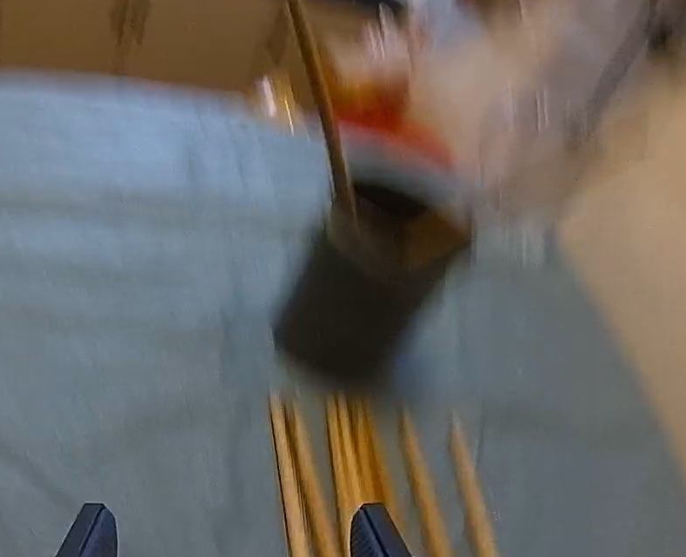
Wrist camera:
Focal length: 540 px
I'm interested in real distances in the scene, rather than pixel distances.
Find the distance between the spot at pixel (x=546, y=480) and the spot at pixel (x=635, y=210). 481 millimetres
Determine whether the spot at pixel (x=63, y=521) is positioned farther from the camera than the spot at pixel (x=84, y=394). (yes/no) no
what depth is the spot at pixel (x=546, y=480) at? 309 millimetres
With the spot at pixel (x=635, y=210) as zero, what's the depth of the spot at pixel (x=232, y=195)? -226 millimetres
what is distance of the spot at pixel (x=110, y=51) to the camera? 1267 millimetres
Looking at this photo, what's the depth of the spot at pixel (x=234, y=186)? 429 millimetres
